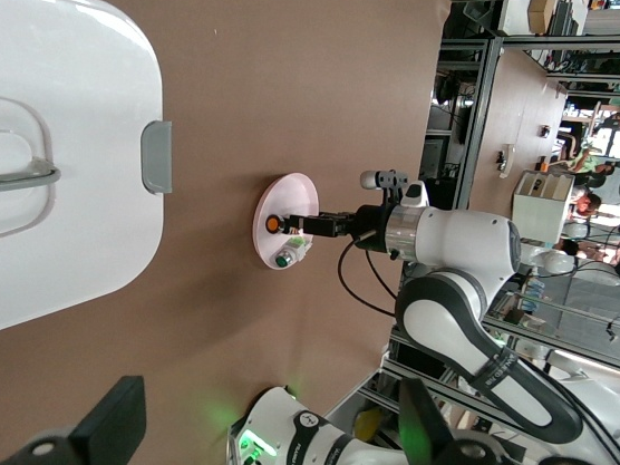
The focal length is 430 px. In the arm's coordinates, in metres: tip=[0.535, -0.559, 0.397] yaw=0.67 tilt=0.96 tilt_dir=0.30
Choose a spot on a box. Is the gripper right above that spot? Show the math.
Box: pixel (39, 112)
Where the gripper would land: (1, 250)
Gap right in the image: about 0.046 m
Gap up in the image: about 0.090 m
Image right, in the arm's axes = (cos(yaw), sin(yaw)) = (cos(0.67), sin(0.67)) = (0.784, 0.621)
Image up, in the arm's axes = (-sin(yaw), cos(yaw)) = (-0.621, 0.784)
Move = gap right * image right + gap up * image up = 0.046 * (0.784, 0.621) + 0.090 * (-0.621, 0.784) = (-0.020, 0.099) m
Goal = tip + move = (0.535, -0.559) + (-0.020, 0.099) = (0.515, -0.460) m
Distance to move = sqrt((-0.020)^2 + 0.099^2) = 0.101 m
Lined up (within 0.02 m)? 0.101 >= 0.02, so no
